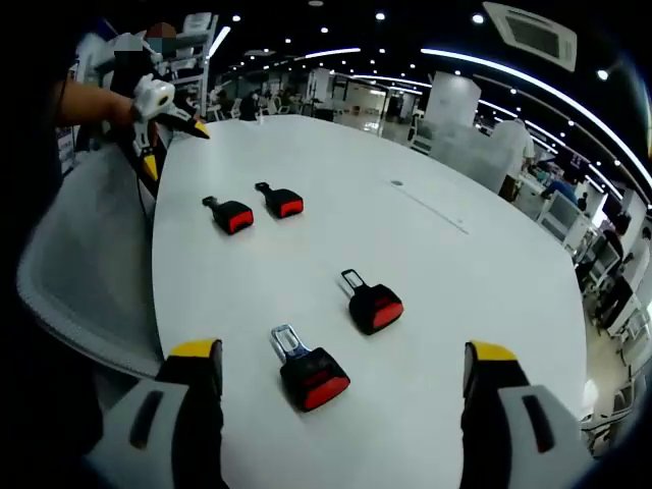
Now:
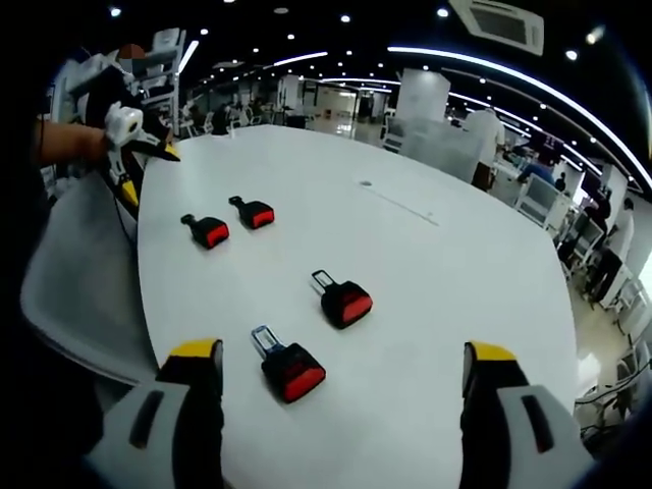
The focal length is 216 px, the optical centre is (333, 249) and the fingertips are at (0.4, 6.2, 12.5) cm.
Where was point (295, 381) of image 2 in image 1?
[317, 390]
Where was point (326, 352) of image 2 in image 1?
[352, 360]
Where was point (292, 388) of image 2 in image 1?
[313, 397]
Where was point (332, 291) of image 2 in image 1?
[362, 294]
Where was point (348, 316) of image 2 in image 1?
[379, 322]
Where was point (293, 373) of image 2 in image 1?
[316, 381]
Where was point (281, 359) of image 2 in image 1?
[303, 364]
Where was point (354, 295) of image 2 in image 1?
[385, 300]
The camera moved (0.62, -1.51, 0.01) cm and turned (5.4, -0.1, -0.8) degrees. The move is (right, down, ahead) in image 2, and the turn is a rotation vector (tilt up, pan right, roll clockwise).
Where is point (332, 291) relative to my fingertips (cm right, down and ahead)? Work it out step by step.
Match in image 1: (362, 294)
Lens distortion: too large to triangulate
Depth ≈ 25.6 cm
Right of the camera = (x − centre x) × depth / focal length = (332 − 333) × 25.6 / 216 = -0.1 cm
Down from the camera = (y − centre y) × depth / focal length = (291 − 249) × 25.6 / 216 = 5.0 cm
From the fingertips = (right, down, depth) − fingertips = (-0.1, 5.0, 25.6) − (0.4, 6.2, 12.5) = (-0.5, -1.2, 13.1) cm
Would closing now pinch that exact spot? no
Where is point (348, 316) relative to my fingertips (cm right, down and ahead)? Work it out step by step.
Match in image 1: (379, 322)
Lens distortion: too large to triangulate
Depth ≈ 23.5 cm
Right of the camera ≈ 1.8 cm
Down from the camera ≈ 7.5 cm
From the fingertips = (right, down, depth) − fingertips = (1.8, 7.5, 23.5) − (0.4, 6.2, 12.5) = (1.4, 1.3, 11.0) cm
Would closing now pinch that exact spot? no
